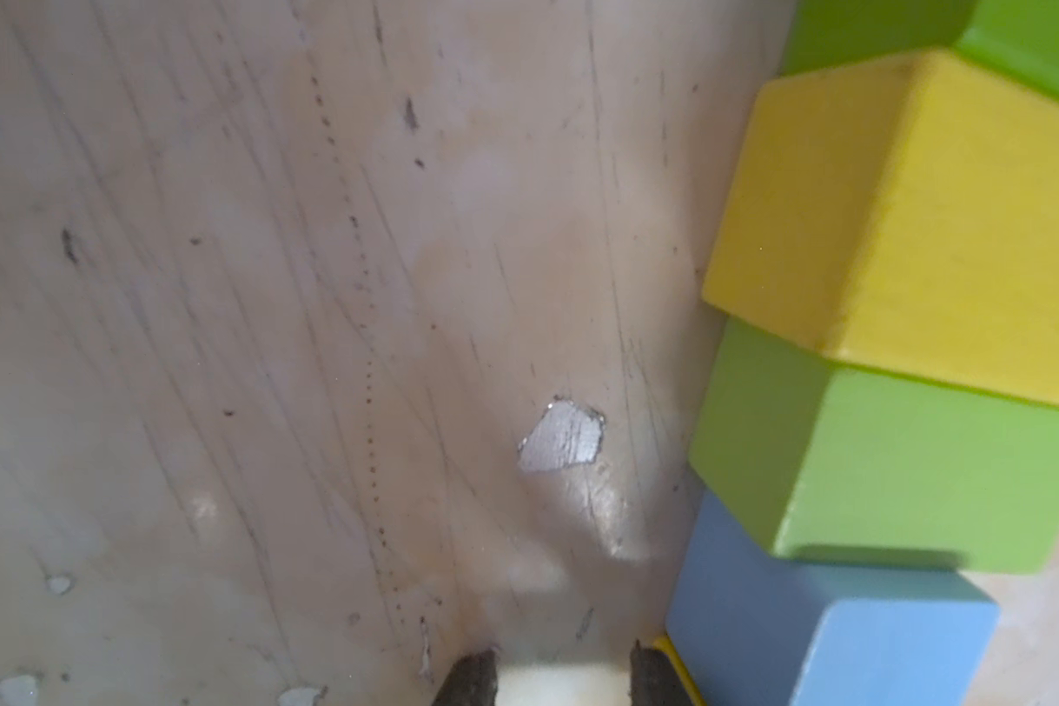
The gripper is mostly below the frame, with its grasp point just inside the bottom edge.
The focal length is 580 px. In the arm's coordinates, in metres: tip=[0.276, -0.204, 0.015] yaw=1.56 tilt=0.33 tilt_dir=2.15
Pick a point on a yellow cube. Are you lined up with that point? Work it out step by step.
Yellow cube: at (961, 236)
Spot straight below the gripper: (547, 668)
Gap right in the picture ≈ 0.037 m
Gap up in the picture ≈ 0.069 m
Picture right, in the arm's axes = (cos(yaw), sin(yaw)) = (cos(1.56), sin(1.56)) = (0.011, 1.000)
Picture up, in the arm's axes = (-sin(yaw), cos(yaw)) = (-1.000, 0.011)
Move = gap right · picture right + gap up · picture up = 0.037 · (0.011, 1.000) + 0.069 · (-1.000, 0.011) = (-0.069, 0.038) m
Target = tip + move = (0.276, -0.204) + (-0.069, 0.038) = (0.207, -0.166) m
Distance to move = √((-0.069)² + 0.038²) = 0.079 m
Lined up (within 0.02 m)? 0.079 ≥ 0.02, so no
